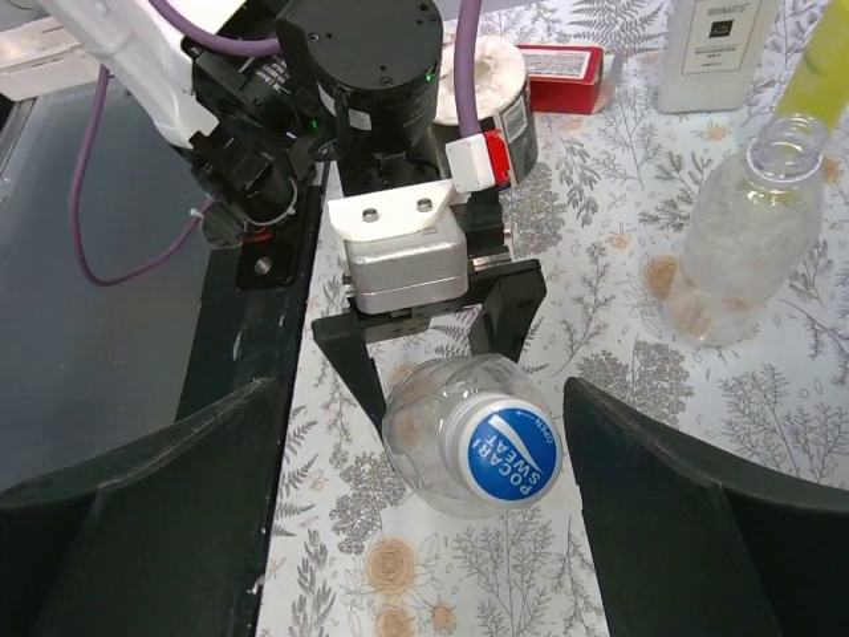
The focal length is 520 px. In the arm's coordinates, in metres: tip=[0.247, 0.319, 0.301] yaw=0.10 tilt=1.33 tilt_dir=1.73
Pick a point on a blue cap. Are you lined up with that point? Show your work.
Blue cap: pixel (502, 451)
Spot straight below the gripper: (442, 417)
Offset right in the picture ≈ 0.022 m
Offset up in the picture ≈ -0.017 m
Picture right, in the arm's axes = (cos(yaw), sin(yaw)) = (cos(0.10), sin(0.10)) = (0.995, 0.100)
Picture up, in the arm's axes = (-sin(yaw), cos(yaw)) = (-0.100, 0.995)
Move = offset right × picture right + offset up × picture up = 0.022 × (0.995, 0.100) + (-0.017) × (-0.100, 0.995) = (0.024, -0.015) m
Target = tip + move = (0.247, 0.319) + (0.024, -0.015) = (0.271, 0.304) m
Length of the move = √(0.024² + (-0.015)²) = 0.028 m
Lined up (within 0.02 m)? 0.028 ≥ 0.02, so no
